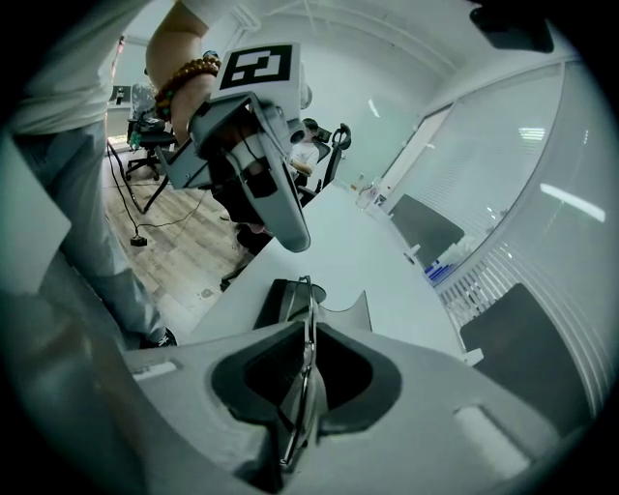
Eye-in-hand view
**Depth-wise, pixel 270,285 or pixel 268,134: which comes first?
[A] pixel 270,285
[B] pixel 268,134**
B

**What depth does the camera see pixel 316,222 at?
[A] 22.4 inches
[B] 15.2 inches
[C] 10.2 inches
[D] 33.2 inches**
B

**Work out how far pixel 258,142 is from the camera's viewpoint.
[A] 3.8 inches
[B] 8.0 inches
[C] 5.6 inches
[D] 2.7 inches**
A

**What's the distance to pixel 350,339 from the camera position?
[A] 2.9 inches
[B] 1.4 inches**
A

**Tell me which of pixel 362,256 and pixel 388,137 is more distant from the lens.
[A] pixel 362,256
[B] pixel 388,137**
B

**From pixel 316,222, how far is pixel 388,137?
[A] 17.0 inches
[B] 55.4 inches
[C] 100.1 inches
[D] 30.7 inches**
C

